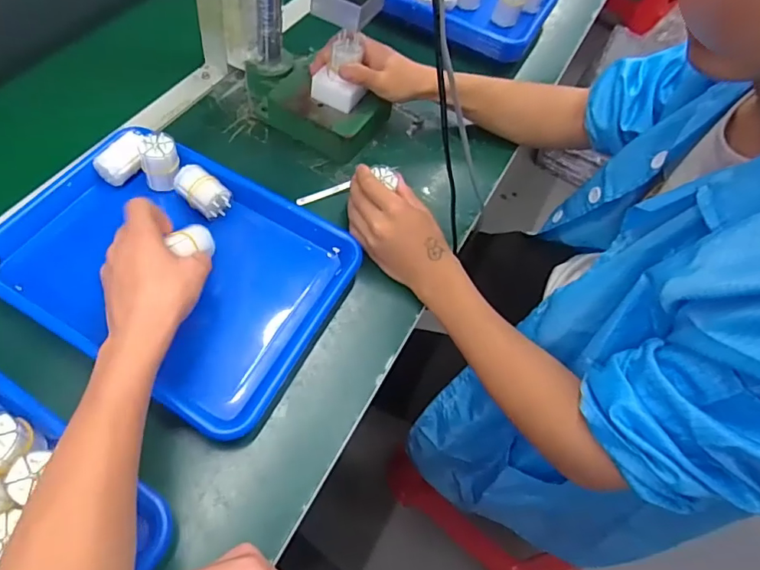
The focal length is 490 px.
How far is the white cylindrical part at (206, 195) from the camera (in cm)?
55.1
